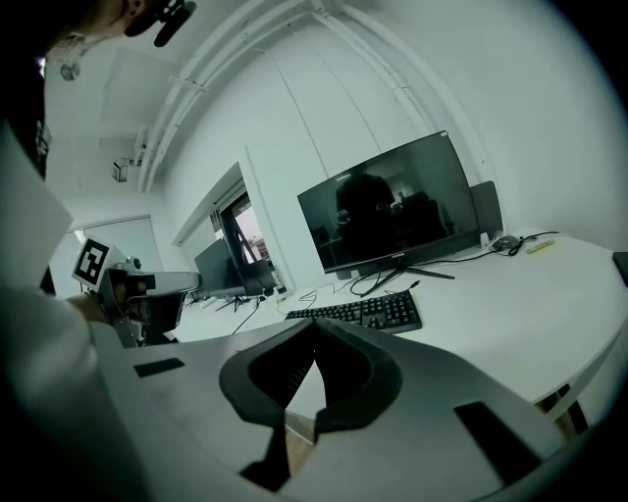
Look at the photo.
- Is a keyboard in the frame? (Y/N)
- Y
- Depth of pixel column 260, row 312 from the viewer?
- 74.1 cm
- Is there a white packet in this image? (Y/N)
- N
